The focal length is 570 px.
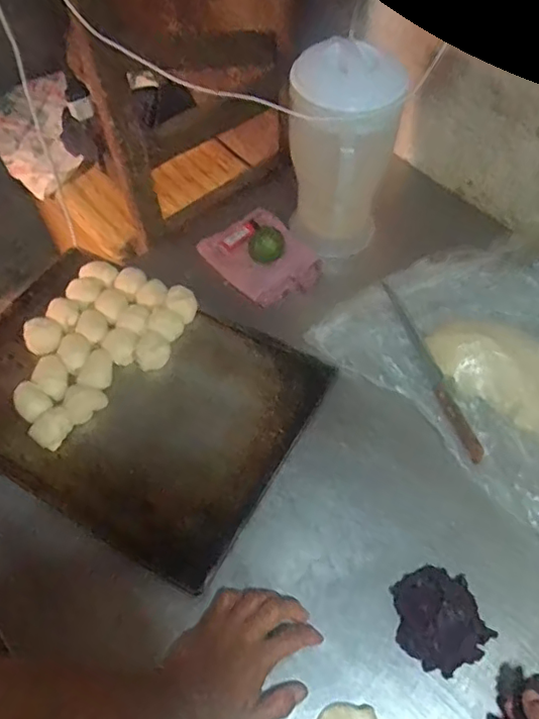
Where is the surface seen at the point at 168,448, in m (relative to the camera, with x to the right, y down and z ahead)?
(-0.126, 0.111, 0.711)

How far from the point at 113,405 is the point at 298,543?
0.951 ft

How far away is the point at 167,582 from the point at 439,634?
0.289 meters

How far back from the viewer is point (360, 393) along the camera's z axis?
73.4 cm

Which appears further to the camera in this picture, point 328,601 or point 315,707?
point 328,601

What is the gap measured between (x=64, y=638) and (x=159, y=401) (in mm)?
290

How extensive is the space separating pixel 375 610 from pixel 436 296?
43.0 cm

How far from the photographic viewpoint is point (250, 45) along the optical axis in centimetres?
94.4

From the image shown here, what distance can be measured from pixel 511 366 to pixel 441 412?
105 mm

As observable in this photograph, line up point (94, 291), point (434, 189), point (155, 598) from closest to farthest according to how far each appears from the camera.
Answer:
point (155, 598)
point (94, 291)
point (434, 189)

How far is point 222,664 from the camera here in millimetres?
547

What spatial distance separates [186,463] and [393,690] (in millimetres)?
329

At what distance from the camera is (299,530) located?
2.144 ft

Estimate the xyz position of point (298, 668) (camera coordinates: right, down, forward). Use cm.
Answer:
(2.9, 30.7, 57.3)

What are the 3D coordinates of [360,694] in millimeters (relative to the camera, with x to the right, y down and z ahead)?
(90, 330, 568)

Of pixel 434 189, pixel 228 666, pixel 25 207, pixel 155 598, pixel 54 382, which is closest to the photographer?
pixel 228 666

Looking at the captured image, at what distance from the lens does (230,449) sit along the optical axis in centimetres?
71.0

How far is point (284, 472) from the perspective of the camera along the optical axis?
2.254ft

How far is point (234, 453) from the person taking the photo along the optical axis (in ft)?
2.317

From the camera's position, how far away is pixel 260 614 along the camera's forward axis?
1.920 feet

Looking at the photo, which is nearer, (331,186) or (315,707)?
(315,707)

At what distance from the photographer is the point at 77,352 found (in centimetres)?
75.9
